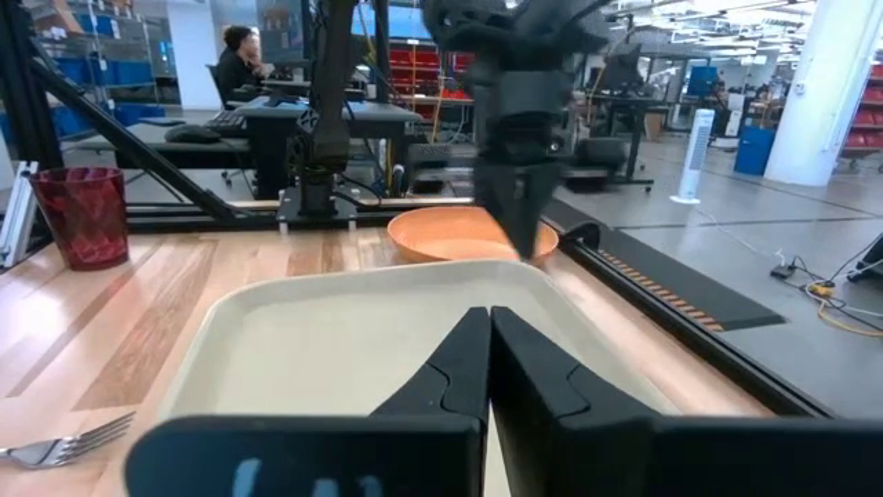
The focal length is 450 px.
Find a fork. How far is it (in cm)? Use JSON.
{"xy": [44, 454], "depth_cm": 29.8}
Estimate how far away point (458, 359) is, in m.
0.077
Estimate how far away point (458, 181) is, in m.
0.405
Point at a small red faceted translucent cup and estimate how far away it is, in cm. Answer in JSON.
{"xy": [80, 198], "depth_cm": 52.5}
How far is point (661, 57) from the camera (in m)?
5.054
